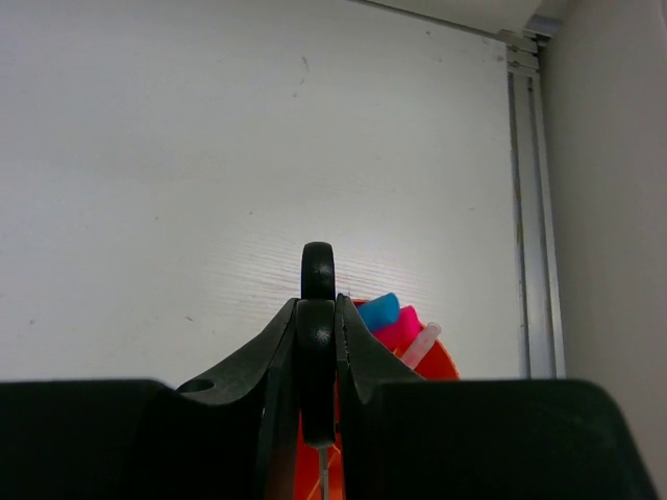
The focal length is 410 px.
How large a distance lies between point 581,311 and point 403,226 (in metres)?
0.209

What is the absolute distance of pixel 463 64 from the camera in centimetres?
52.8

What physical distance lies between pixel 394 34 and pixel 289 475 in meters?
0.547

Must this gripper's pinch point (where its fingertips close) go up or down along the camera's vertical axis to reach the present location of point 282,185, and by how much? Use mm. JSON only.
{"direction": "up", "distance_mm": 87}

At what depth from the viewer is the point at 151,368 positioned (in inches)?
13.36

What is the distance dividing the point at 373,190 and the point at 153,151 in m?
0.225

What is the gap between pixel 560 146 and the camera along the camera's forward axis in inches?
20.19

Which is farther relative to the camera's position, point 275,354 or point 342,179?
point 342,179

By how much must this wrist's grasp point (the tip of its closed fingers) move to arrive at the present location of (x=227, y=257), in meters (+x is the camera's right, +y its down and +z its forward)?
(-0.095, -0.015, 0.234)

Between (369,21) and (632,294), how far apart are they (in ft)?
1.417

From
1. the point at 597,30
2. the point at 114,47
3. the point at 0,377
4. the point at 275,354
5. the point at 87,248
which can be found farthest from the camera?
the point at 597,30

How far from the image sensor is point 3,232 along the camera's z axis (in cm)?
35.3

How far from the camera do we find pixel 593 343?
41.0 centimetres

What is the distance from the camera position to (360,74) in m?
0.488

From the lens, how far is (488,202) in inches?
18.13

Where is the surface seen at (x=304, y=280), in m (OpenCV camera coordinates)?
(-0.010, 0.009, 0.131)

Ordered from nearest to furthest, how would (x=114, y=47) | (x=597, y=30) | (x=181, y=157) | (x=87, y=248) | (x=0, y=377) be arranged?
(x=0, y=377)
(x=87, y=248)
(x=181, y=157)
(x=114, y=47)
(x=597, y=30)

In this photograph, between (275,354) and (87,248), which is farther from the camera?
(87,248)

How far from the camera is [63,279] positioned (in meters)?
0.349

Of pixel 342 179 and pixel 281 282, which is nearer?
pixel 281 282

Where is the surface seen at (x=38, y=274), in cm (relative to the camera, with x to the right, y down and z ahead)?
(-25.3, 1.8, 34.7)

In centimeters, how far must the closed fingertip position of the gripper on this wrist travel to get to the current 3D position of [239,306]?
23.7

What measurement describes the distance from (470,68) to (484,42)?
5.6 cm

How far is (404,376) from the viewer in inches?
3.08

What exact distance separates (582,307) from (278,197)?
0.338m

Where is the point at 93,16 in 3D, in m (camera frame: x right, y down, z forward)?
(-0.266, -0.260, 0.446)

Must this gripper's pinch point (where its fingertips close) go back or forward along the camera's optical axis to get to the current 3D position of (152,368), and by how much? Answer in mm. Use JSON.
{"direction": "forward", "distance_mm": 190}
